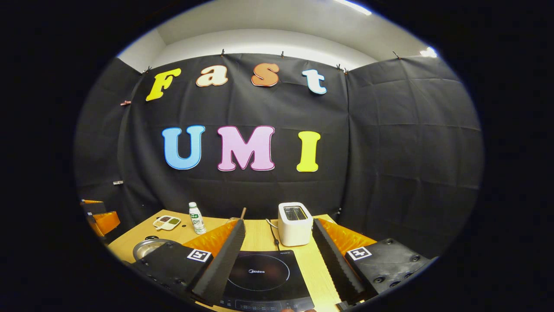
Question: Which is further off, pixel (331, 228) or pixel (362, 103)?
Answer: Pixel (362, 103), by depth.

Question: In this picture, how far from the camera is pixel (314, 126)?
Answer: Roughly 98.2 centimetres from the viewpoint.

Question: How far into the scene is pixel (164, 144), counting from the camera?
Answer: Looks like 72.5 centimetres.

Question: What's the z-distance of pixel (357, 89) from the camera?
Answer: The depth is 96.3 centimetres.

